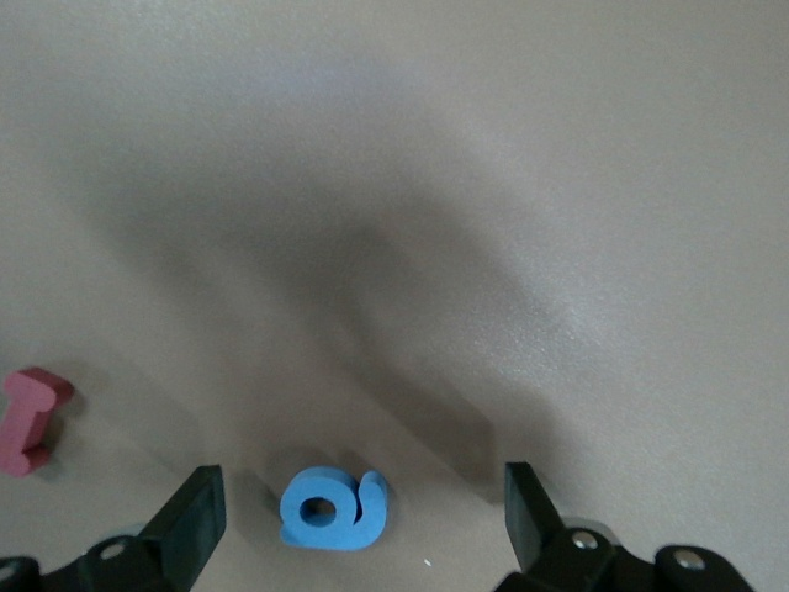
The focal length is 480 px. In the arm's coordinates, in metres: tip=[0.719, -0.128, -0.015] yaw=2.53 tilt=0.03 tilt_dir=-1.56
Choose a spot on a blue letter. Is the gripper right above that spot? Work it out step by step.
Blue letter: pixel (333, 507)
Where the gripper would land: (366, 471)
Offset right in the image ≈ -0.010 m
Offset up in the image ≈ -0.005 m
Image right, in the arm's axes = (cos(yaw), sin(yaw)) = (cos(2.53), sin(2.53)) = (-0.819, 0.574)
Image up, in the arm's axes = (-sin(yaw), cos(yaw)) = (-0.574, -0.819)
Move = offset right * image right + offset up * image up = -0.010 * (-0.819, 0.574) + (-0.005) * (-0.574, -0.819) = (0.011, -0.002) m
Target = tip + move = (0.719, -0.128) + (0.011, -0.002) = (0.730, -0.130) m
Length of the move = sqrt(0.011^2 + (-0.002)^2) = 0.011 m
Lined up (within 0.02 m)? 0.011 < 0.02, so yes
